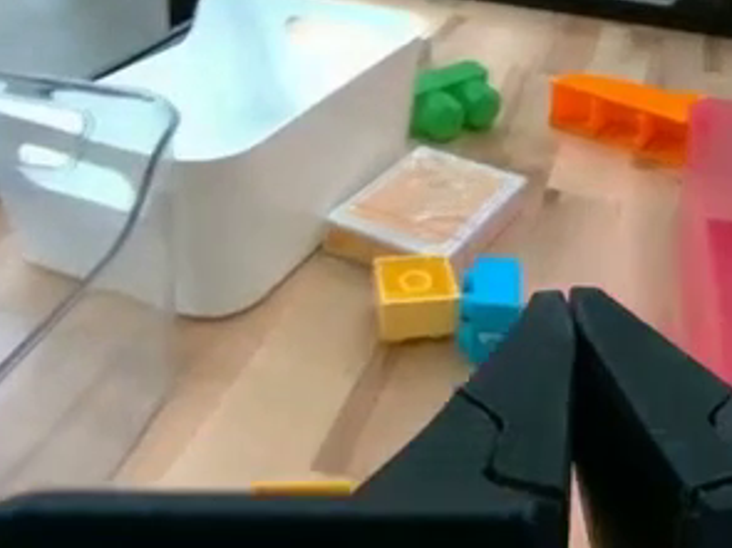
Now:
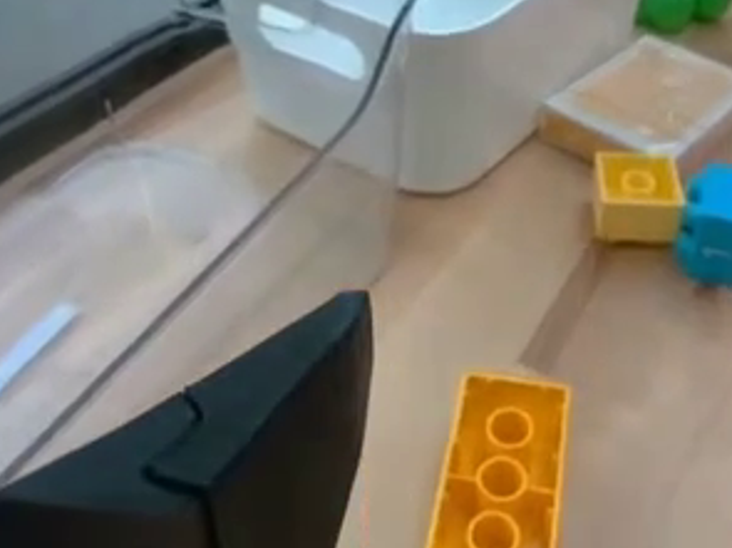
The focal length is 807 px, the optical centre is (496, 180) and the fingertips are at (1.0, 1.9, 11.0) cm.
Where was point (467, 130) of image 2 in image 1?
[247, 250]
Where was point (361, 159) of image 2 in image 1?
[129, 287]
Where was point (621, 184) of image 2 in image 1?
[399, 285]
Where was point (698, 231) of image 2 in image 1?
[473, 319]
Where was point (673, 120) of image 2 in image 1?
[447, 221]
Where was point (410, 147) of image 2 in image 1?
[187, 272]
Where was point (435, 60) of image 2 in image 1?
[208, 186]
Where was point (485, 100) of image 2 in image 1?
[262, 219]
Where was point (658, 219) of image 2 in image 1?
[438, 313]
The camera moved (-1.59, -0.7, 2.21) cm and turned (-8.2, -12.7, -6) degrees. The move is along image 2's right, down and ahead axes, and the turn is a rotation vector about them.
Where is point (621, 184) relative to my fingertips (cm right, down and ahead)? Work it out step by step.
Same point in image 1: (399, 285)
Lens distortion: small
Without the rotation = (399, 285) rotated by (8.2, 12.7, 6) degrees = (574, 167)
Parallax in x = 574 - 621 = -47 px
Pixels from centre = 574 - 496 = 78 px
Depth = (focal length × move right - pixels from centre × move ahead) / parallax = (807 × (-1.59) - 78 × 2.21) / (-47) = (-1283.13 - 172.38) / (-47) = -1455.51 / (-47) = 31.0 cm
Right of the camera = (x - centre x) × depth / focal length = (621 - 496) × 31.0 / 807 = 4.8 cm
Down from the camera = (y - centre y) × depth / focal length = (184 - 180) × 31.0 / 807 = 0.2 cm
From the fingertips = (right, down, depth) - fingertips = (4.8, 0.2, 31.0) - (1.0, 1.9, 11.0) = (3.8, -1.7, 20.0) cm
If I closed now, would that point be between the fingertips? no
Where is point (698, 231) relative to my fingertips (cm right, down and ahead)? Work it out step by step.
Same point in image 1: (473, 319)
Lens distortion: small
Without the rotation = (473, 319) rotated by (8.2, 12.7, 6) degrees = (644, 210)
Parallax in x = 644 - 698 = -54 px
Pixels from centre = 644 - 496 = 148 px
Depth = (focal length × move right - pixels from centre × move ahead) / parallax = (807 × (-1.59) - 148 × 2.21) / (-54) = (-1283.13 - 327.08) / (-54) = -1610.21 / (-54) = 29.8 cm
Right of the camera = (x - centre x) × depth / focal length = (698 - 496) × 29.8 / 807 = 7.5 cm
Down from the camera = (y - centre y) × depth / focal length = (231 - 180) × 29.8 / 807 = 1.9 cm
From the fingertips = (right, down, depth) - fingertips = (7.5, 1.9, 29.8) - (1.0, 1.9, 11.0) = (6.5, 0.0, 18.8) cm
If I closed now, would that point be between the fingertips? no
